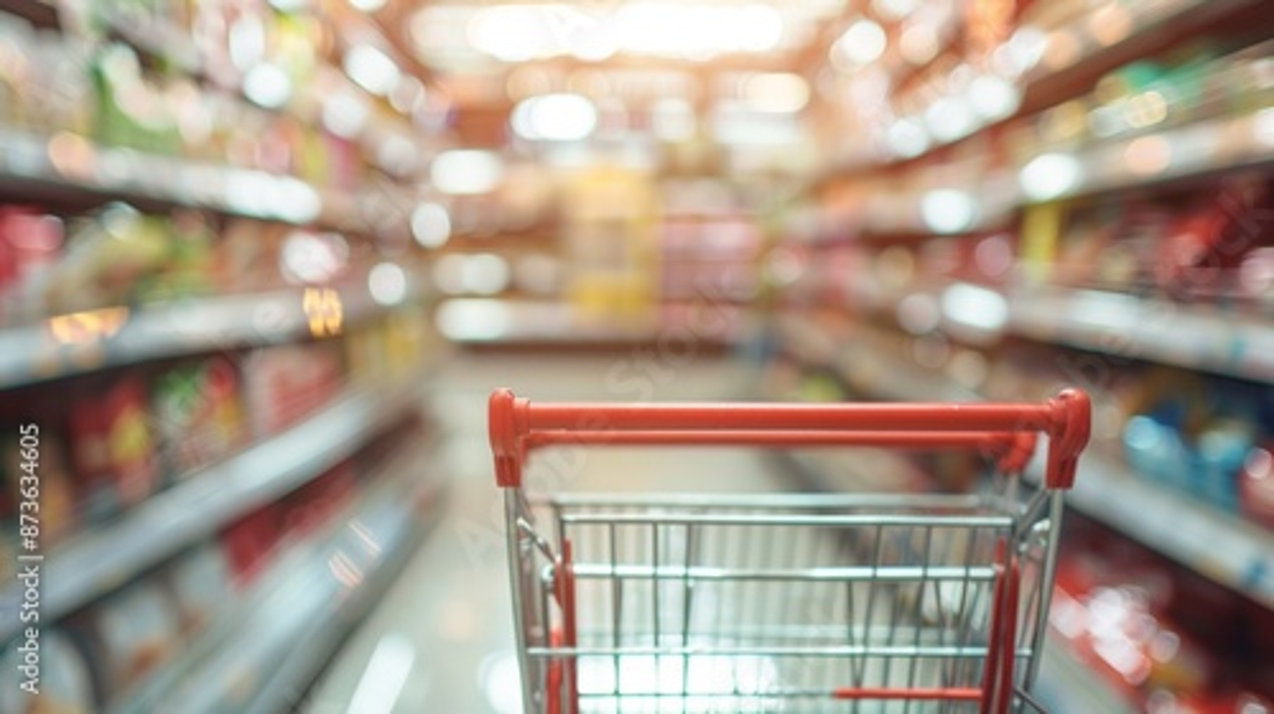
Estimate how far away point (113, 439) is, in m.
1.678
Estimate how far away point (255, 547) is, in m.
2.274
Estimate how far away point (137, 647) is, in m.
1.671
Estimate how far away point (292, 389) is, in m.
2.504
